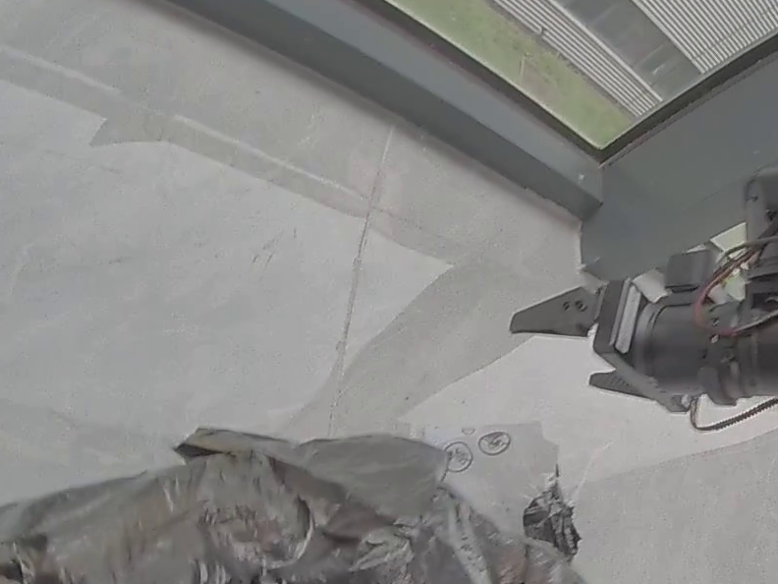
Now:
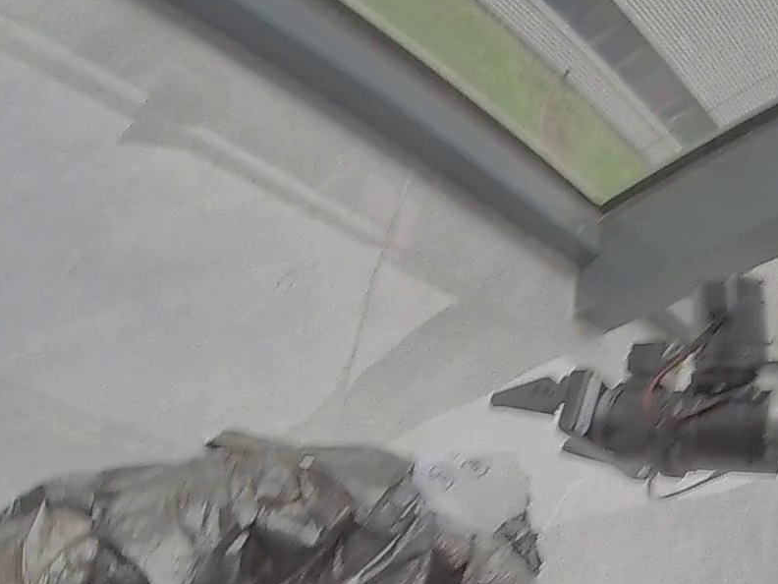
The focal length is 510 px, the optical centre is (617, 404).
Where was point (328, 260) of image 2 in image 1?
[308, 230]
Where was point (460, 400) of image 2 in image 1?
[469, 369]
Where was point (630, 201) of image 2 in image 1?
[629, 145]
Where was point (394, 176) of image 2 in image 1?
[374, 134]
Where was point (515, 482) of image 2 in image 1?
[540, 454]
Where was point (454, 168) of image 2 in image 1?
[439, 120]
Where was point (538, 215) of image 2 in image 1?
[535, 165]
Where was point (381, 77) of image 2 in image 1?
[350, 26]
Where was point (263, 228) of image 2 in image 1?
[232, 202]
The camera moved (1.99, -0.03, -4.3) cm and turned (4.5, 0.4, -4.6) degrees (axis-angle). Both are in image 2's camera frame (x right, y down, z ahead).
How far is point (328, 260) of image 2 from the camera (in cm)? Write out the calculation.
Same point in image 1: (308, 230)
Lens distortion: too large to triangulate
Depth by eye ≈ 38.9 cm
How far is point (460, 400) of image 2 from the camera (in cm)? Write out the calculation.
Same point in image 1: (469, 369)
Lens distortion: small
Without the rotation = (469, 369) rotated by (-4.5, -0.4, 4.6) degrees = (467, 397)
Parallax in x = 467 − 460 = 7 px, too small to triangulate
Depth by eye ≈ 46.8 cm
